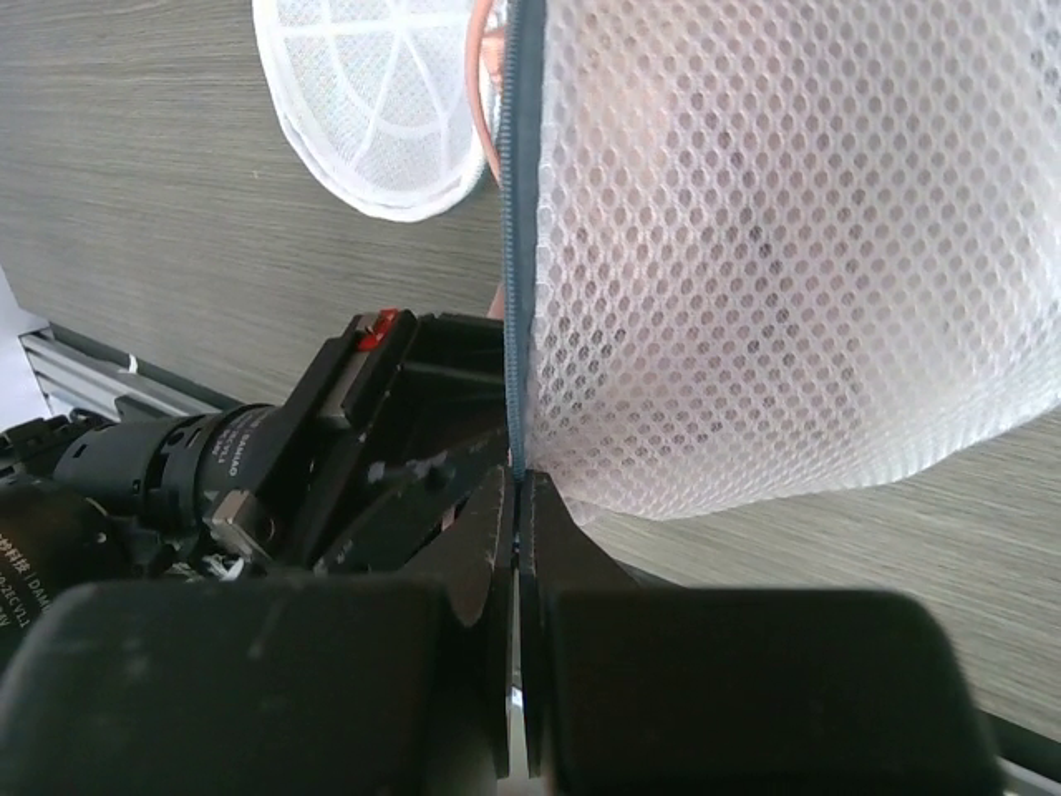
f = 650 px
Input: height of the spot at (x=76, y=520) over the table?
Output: Roughly 18.9cm
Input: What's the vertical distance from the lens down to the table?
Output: Roughly 23.5cm
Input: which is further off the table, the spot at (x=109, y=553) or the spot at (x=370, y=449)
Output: The spot at (x=109, y=553)
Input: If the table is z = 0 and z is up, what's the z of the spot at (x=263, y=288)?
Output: Roughly 0.0cm
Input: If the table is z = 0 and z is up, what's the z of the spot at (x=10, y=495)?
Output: Roughly 19.7cm
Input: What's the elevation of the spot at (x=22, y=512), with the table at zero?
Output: Roughly 19.8cm
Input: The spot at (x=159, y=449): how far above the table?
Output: Roughly 15.7cm
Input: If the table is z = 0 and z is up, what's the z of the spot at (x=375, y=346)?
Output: Roughly 11.0cm
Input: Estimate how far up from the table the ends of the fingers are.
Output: Roughly 13.6cm
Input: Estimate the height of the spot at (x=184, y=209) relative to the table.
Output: Roughly 0.0cm
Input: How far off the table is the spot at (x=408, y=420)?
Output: Roughly 11.6cm
